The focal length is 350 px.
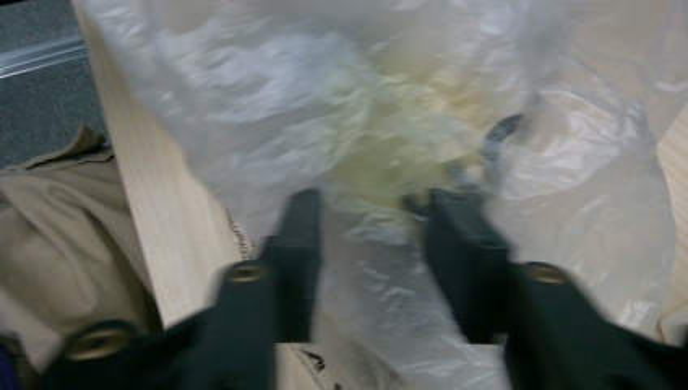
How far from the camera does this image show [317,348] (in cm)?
18.3

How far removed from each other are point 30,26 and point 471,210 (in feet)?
4.677

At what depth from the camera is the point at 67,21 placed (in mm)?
1040

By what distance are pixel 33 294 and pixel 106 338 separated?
0.651 ft

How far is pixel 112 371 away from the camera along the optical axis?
0.052m

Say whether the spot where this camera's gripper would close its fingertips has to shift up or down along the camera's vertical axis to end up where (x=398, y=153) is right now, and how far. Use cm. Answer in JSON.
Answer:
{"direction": "up", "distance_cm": 2.7}

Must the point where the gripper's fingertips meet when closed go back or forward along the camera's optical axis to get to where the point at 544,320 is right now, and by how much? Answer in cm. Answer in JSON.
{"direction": "back", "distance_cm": 5.6}

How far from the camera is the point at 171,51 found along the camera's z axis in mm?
184

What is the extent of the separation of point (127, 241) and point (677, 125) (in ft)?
1.285

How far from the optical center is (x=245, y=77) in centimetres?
18.4

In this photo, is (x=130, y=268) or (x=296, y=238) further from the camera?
(x=130, y=268)

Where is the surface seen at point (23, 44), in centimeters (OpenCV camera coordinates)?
(-91.4, -42.8, 100.4)

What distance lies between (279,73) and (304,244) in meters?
0.134

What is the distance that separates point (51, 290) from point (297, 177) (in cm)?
16.2

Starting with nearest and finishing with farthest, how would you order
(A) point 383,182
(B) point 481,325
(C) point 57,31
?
1. (B) point 481,325
2. (A) point 383,182
3. (C) point 57,31

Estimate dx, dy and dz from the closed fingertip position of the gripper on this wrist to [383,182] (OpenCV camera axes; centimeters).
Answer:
(1.0, -1.2, 5.6)

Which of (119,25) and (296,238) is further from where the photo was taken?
(119,25)

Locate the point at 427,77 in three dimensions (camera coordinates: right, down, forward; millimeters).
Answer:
(47, -66, 197)

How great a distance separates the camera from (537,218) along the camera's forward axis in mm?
188

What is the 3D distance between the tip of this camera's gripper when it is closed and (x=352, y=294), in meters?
0.066

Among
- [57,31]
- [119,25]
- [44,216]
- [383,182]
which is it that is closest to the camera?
[383,182]

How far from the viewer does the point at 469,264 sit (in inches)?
2.95

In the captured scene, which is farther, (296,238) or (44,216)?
(44,216)

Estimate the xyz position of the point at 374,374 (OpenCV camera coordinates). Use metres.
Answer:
(0.016, 0.092, 0.180)

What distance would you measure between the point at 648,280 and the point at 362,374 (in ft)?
0.568

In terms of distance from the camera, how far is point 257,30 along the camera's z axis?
193mm

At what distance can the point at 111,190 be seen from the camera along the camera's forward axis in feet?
0.759
